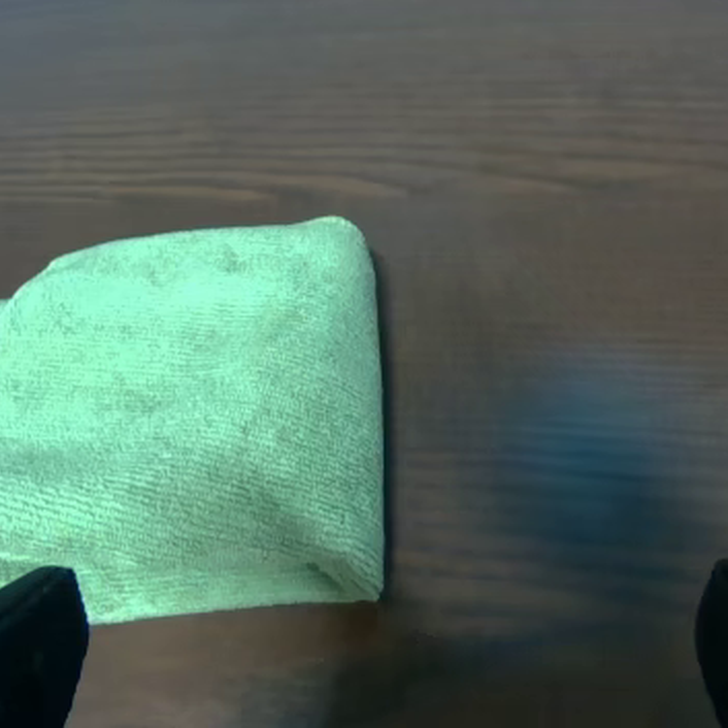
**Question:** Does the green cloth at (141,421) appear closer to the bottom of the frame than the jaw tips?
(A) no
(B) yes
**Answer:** A

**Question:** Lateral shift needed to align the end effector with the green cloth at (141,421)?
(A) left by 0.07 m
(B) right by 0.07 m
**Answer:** A

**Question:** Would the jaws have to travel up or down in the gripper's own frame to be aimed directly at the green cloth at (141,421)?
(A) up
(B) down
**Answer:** B

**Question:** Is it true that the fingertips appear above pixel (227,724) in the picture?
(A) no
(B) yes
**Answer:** B

